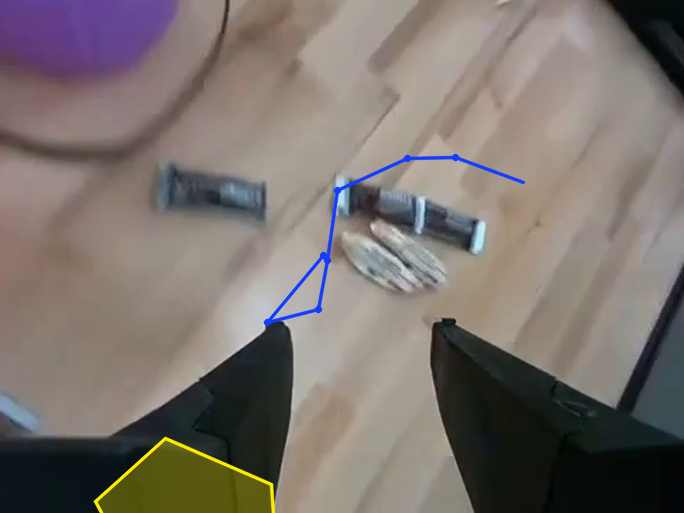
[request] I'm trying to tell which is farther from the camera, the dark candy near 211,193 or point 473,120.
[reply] point 473,120
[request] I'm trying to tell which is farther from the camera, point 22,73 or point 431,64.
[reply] point 431,64
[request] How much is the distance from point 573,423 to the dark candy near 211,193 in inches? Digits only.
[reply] 11.9
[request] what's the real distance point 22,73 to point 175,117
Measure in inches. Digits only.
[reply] 4.0
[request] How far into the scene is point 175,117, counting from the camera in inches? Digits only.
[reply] 13.1
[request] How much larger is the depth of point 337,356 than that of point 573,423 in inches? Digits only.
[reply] 11.8
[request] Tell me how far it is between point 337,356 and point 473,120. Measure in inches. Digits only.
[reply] 9.9
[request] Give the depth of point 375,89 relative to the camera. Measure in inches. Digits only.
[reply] 15.7
